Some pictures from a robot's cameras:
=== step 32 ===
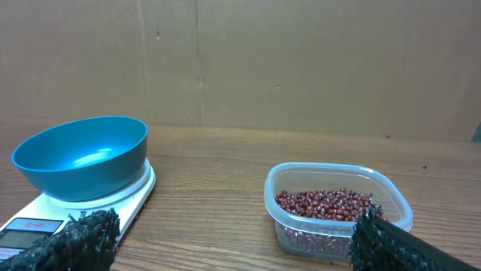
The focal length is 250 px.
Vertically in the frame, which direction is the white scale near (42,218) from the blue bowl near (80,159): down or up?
down
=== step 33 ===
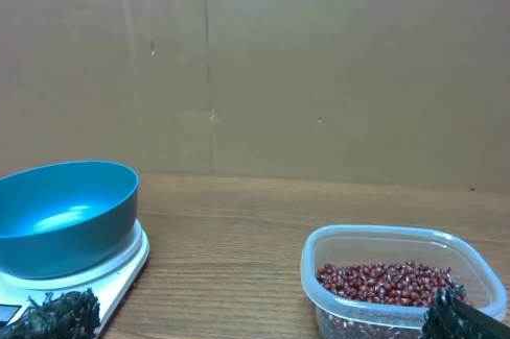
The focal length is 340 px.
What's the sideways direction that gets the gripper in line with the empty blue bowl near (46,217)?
left
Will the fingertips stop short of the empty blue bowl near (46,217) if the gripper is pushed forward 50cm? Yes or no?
no
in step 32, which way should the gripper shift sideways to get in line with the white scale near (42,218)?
left
